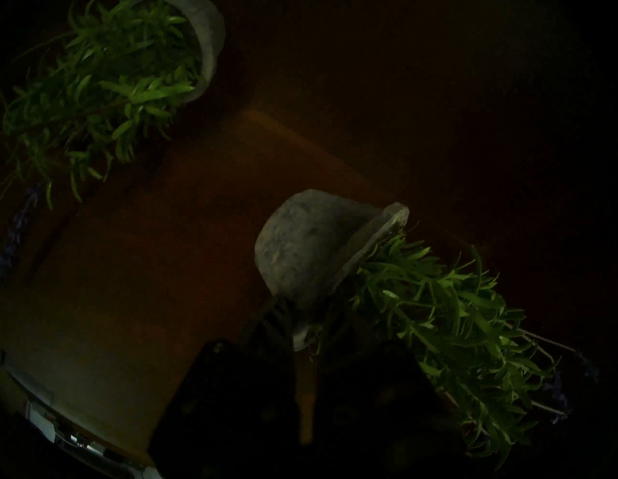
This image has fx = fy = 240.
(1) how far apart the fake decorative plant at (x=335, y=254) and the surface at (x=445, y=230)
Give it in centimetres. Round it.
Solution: 27 centimetres.
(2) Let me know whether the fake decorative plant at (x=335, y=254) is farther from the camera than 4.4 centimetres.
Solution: Yes.
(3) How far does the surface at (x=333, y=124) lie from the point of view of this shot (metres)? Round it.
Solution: 0.23 metres.
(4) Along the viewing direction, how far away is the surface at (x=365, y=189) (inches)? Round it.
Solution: 10 inches.
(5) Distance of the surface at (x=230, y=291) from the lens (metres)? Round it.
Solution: 0.15 metres.
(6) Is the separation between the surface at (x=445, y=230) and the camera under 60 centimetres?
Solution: Yes.
